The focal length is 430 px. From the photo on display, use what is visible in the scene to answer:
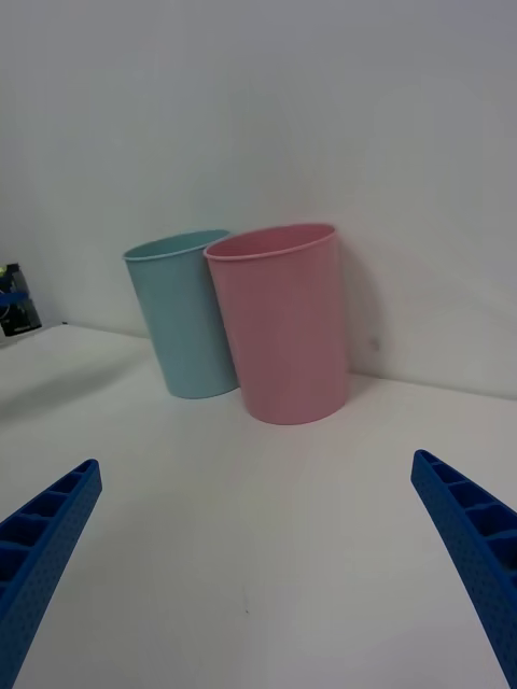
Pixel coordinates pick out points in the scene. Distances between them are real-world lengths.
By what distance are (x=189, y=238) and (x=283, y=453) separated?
0.385 metres

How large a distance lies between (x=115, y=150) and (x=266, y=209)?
32.1cm

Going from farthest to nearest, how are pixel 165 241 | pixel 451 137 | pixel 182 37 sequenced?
1. pixel 165 241
2. pixel 182 37
3. pixel 451 137

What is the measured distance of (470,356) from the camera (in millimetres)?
517

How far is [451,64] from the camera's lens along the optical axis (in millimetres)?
400

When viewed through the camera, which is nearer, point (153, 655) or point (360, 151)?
point (153, 655)

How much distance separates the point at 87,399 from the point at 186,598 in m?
0.441

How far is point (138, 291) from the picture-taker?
582 mm

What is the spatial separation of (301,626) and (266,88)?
22.31 inches

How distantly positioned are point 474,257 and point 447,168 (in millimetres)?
101

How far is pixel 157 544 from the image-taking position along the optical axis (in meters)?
0.401

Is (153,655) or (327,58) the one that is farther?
(327,58)

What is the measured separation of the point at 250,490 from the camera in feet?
1.465

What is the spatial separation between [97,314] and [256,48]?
0.690m

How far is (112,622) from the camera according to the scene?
33.5 centimetres

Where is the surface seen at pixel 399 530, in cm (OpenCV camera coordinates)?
(12.6, 15.9, 36.5)

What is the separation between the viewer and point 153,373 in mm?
760

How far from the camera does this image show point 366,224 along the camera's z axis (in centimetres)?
52.3

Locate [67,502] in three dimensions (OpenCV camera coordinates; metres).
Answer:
(-0.056, 0.046, 0.126)

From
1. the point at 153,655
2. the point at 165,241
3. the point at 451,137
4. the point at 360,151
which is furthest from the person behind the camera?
the point at 165,241

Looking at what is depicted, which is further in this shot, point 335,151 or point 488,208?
point 335,151

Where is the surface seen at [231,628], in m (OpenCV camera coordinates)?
(-0.017, 0.211, 0.316)

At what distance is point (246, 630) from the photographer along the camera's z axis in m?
0.312
